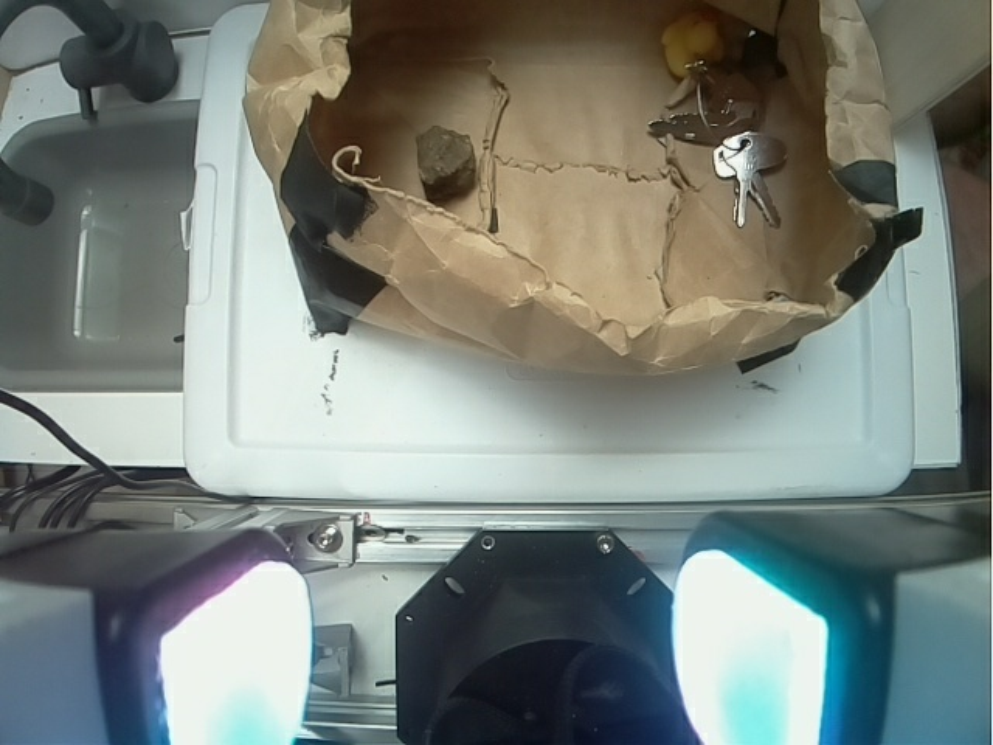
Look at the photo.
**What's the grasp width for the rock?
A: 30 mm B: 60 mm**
A

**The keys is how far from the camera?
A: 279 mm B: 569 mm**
A

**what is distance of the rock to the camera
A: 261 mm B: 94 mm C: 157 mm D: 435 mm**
A

